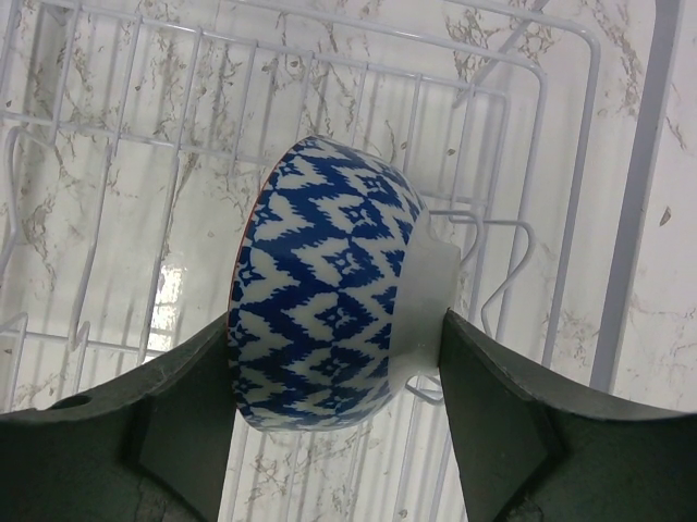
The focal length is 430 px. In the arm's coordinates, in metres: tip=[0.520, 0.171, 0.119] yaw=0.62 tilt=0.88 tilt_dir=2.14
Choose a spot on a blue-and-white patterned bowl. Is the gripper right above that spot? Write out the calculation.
Blue-and-white patterned bowl: pixel (328, 283)
Where the gripper would land: (341, 321)
Gap right in the picture ~ -0.005 m
Gap up in the picture ~ 0.015 m
Picture right, in the arm's axes = (cos(yaw), sin(yaw)) = (cos(0.62), sin(0.62)) = (0.814, 0.581)
Picture up, in the arm's axes = (-sin(yaw), cos(yaw)) = (-0.581, 0.814)
Move = gap right * picture right + gap up * picture up = -0.005 * (0.814, 0.581) + 0.015 * (-0.581, 0.814) = (-0.013, 0.009) m
Target = tip + move = (0.520, 0.171) + (-0.013, 0.009) = (0.507, 0.180) m
Length of the move = sqrt((-0.013)**2 + 0.009**2) = 0.016 m
Lined up (within 0.02 m)? 0.016 < 0.02, so yes
